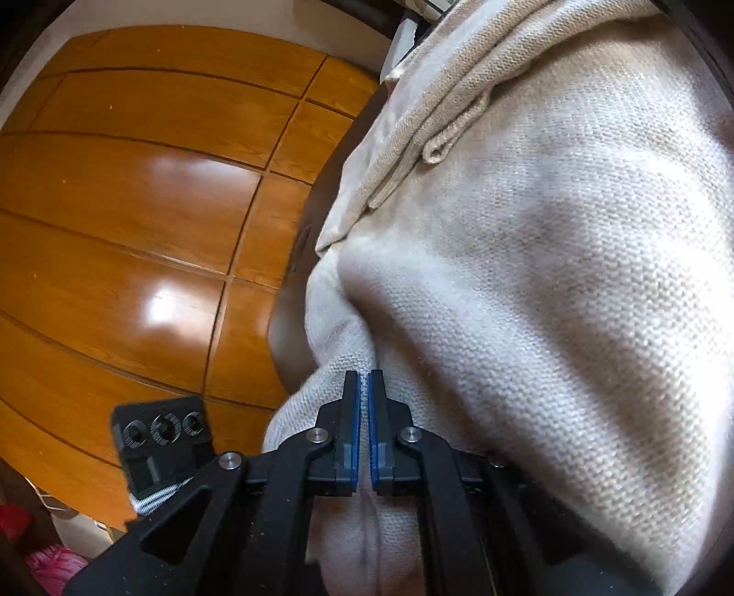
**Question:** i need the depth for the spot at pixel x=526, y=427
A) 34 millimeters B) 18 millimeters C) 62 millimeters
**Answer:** C

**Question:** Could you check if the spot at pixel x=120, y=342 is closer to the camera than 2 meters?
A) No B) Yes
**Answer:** B

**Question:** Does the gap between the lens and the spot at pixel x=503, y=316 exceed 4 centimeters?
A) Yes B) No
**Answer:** A

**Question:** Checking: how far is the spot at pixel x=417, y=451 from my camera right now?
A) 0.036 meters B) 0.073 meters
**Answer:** B

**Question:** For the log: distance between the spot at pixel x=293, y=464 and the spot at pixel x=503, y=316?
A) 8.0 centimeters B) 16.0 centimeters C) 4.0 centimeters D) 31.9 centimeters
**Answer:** A

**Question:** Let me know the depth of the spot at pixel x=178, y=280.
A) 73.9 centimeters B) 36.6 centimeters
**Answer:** A

